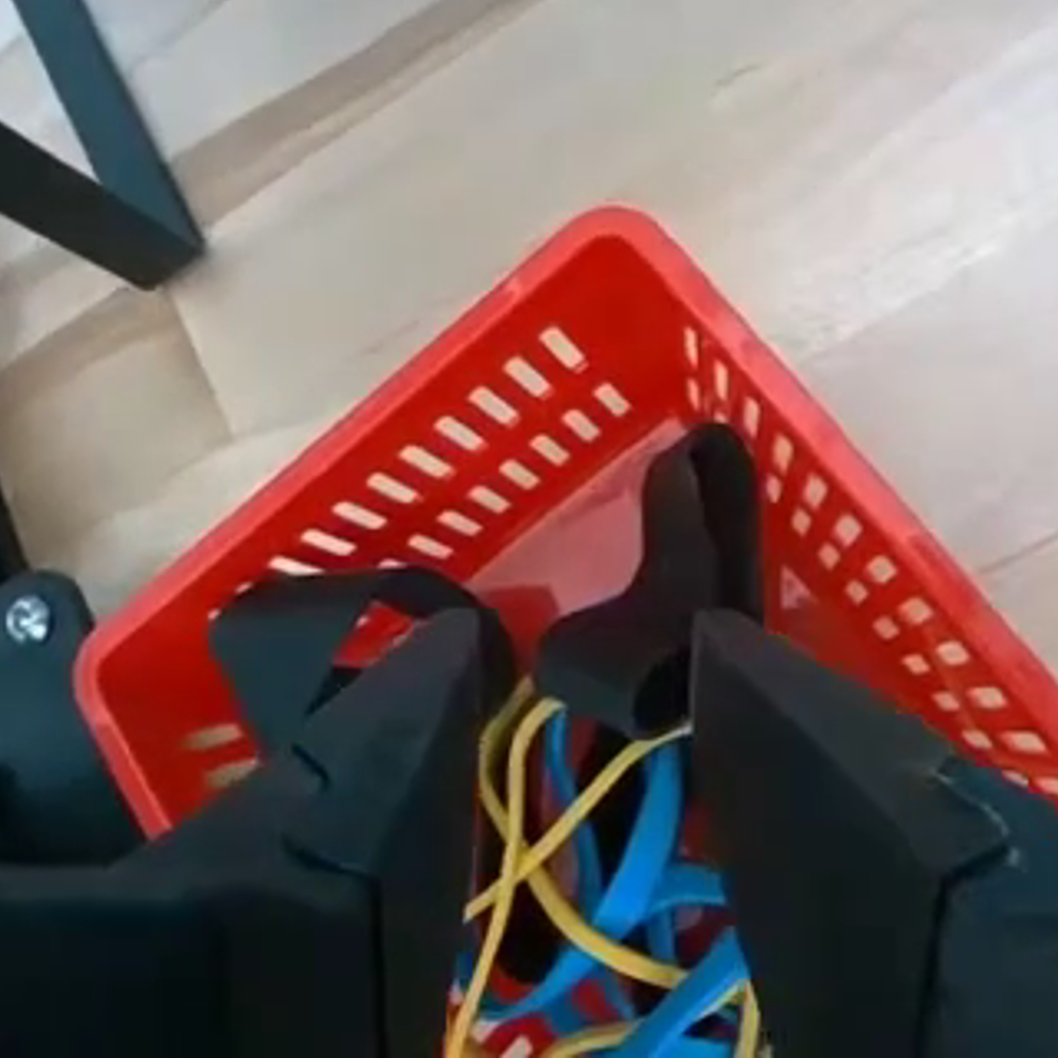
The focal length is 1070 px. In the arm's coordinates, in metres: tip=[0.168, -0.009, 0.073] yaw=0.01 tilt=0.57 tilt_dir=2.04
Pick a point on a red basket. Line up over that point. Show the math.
Red basket: pixel (467, 481)
Going straight down, the gripper lands at: (636, 656)
Offset right in the image: about -0.032 m
Offset up in the image: about 0.029 m
Image right, in the arm's axes = (cos(yaw), sin(yaw)) = (cos(0.01), sin(0.01)) = (1.000, 0.010)
Image up, in the arm's axes = (-sin(yaw), cos(yaw)) = (-0.010, 1.000)
Move = offset right * image right + offset up * image up = -0.032 * (1.000, 0.010) + 0.029 * (-0.010, 1.000) = (-0.032, 0.029) m
Goal = tip + move = (0.168, -0.009) + (-0.032, 0.029) = (0.136, 0.020) m
Length of the move = sqrt((-0.032)^2 + 0.029^2) = 0.043 m
Lined up to begin with (within 0.02 m)? 0.043 >= 0.02, so no
